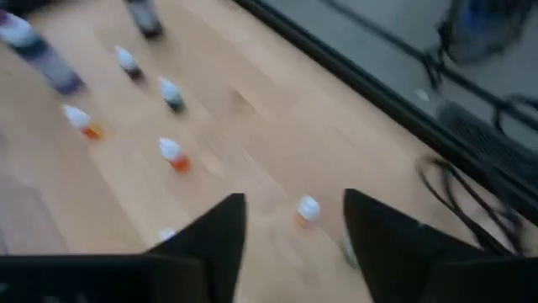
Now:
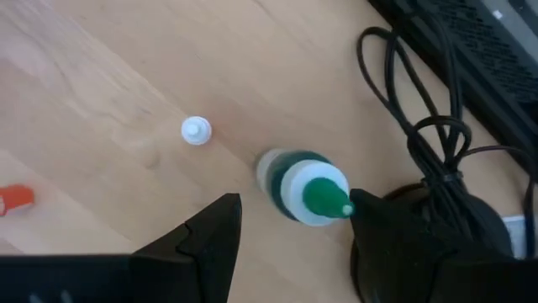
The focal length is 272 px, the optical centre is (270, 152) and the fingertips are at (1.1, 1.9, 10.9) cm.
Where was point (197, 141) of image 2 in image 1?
[309, 219]
